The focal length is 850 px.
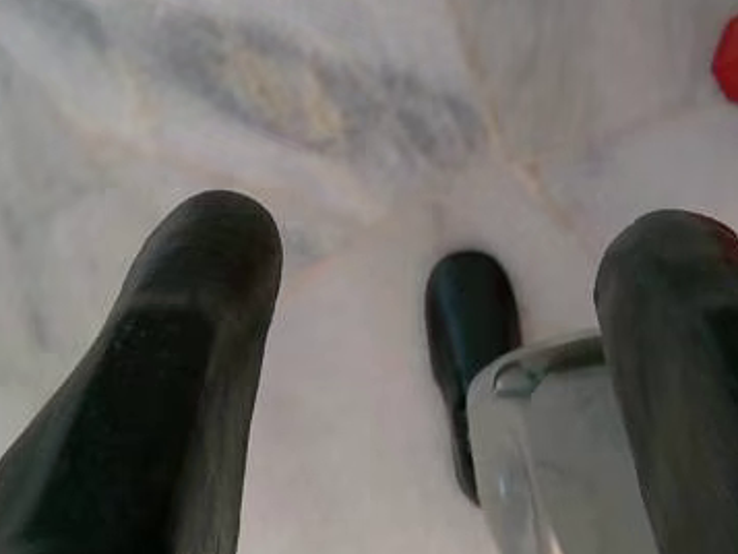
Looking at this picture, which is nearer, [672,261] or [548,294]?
[672,261]

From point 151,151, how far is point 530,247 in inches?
12.07

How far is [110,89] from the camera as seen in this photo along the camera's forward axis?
25.84 inches

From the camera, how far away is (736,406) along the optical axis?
0.227 ft

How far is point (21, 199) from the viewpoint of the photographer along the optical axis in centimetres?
66.9

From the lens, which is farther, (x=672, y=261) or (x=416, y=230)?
(x=416, y=230)

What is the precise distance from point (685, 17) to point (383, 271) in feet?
1.002

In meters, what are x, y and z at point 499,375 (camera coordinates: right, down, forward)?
(0.057, 0.043, 0.375)

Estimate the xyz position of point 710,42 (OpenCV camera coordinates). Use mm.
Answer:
(263, -181, 631)

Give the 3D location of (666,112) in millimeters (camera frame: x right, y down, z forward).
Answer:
(230, -127, 638)

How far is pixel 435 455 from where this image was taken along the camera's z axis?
670 millimetres

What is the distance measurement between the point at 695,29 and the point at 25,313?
57.4 centimetres

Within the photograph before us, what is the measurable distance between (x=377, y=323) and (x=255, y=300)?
57.2 centimetres

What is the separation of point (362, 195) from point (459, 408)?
0.179m

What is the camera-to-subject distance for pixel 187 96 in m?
0.654

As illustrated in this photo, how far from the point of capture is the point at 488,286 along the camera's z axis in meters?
0.631

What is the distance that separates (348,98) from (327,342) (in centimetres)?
19.2

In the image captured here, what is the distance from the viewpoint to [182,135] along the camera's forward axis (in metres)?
0.657

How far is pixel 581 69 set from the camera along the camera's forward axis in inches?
25.10

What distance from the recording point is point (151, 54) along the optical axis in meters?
0.652

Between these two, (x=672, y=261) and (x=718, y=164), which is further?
(x=718, y=164)
